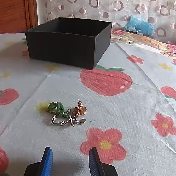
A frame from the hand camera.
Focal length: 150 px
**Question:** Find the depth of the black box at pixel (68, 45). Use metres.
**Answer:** 0.236

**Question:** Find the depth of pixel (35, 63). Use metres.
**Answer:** 0.263

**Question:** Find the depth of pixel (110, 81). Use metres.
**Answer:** 0.226

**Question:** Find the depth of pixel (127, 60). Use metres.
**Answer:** 0.290

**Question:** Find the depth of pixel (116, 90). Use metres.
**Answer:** 0.210

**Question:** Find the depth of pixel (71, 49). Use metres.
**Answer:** 0.238

